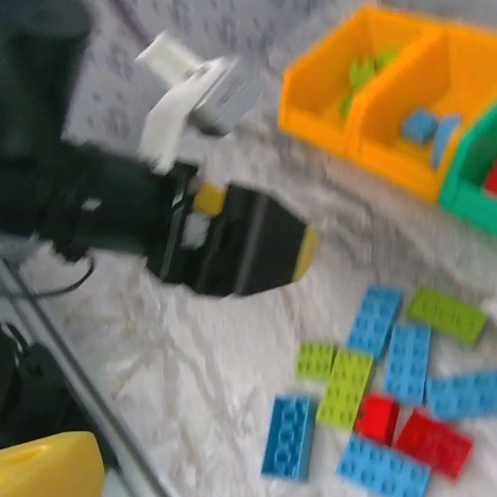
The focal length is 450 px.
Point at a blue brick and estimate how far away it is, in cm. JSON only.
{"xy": [384, 472], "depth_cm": 32.7}
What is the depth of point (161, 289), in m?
0.512
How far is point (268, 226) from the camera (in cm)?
24.3
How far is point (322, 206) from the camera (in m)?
0.506
